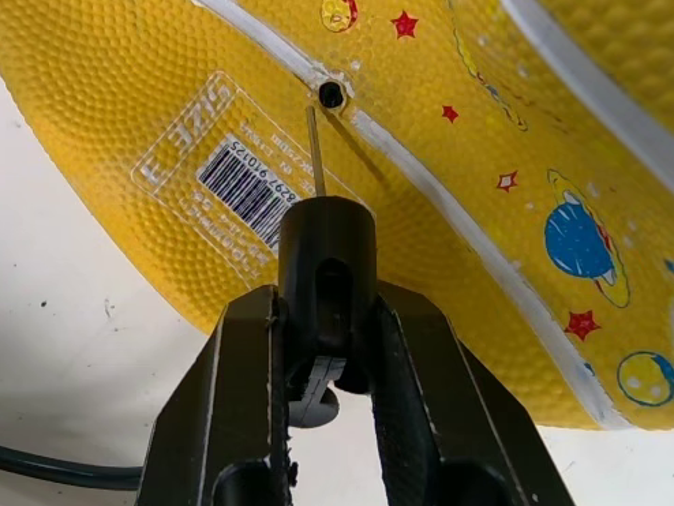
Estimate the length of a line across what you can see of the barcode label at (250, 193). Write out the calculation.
True size ≈ 1.2 cm
Edge pixels: (234, 211), (271, 172)
Size in the image = sqrt((271 - 234)^2 + (211 - 172)^2) = 54 px
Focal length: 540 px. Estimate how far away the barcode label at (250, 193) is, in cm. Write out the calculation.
Depth = focal length * true size / size in the image = 540 * 1.2 / 54 = 12.0 cm
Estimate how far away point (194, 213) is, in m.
0.123
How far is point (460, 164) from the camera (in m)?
0.102
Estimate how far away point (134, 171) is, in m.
0.121
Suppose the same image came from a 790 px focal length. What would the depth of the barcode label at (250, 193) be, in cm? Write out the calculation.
Depth = focal length * true size / size in the image = 790 * 1.2 / 54 = 17.6 cm
